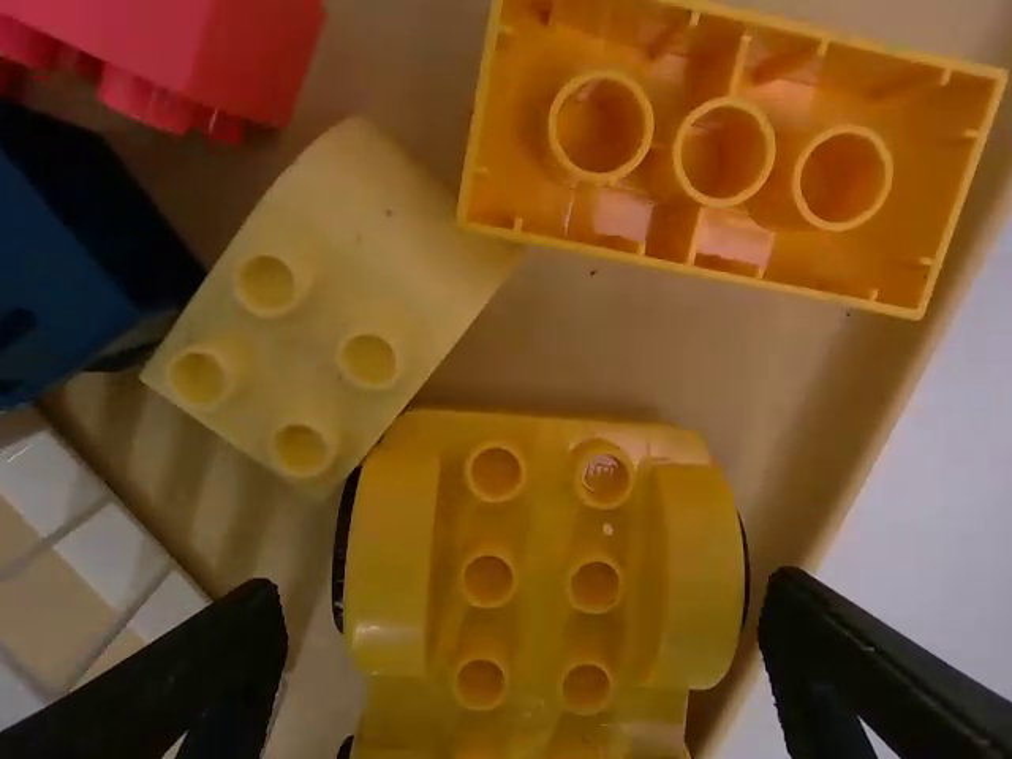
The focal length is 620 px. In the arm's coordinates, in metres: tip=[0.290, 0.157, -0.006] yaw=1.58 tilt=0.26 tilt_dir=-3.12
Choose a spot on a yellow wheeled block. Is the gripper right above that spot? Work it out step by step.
Yellow wheeled block: pixel (538, 539)
Where the gripper would land: (522, 609)
Offset right in the image ≈ 0.003 m
Offset up in the image ≈ 0.012 m
Image right, in the arm's axes = (cos(yaw), sin(yaw)) = (cos(1.58), sin(1.58)) = (-0.009, 1.000)
Image up, in the arm's axes = (-sin(yaw), cos(yaw)) = (-1.000, -0.009)
Move = offset right * image right + offset up * image up = 0.003 * (-0.009, 1.000) + 0.012 * (-1.000, -0.009) = (-0.012, 0.003) m
Goal = tip + move = (0.290, 0.157) + (-0.012, 0.003) = (0.278, 0.160) m
Distance to move = sqrt((-0.012)^2 + 0.003^2) = 0.012 m
Lined up (within 0.02 m)? 0.012 < 0.02, so yes
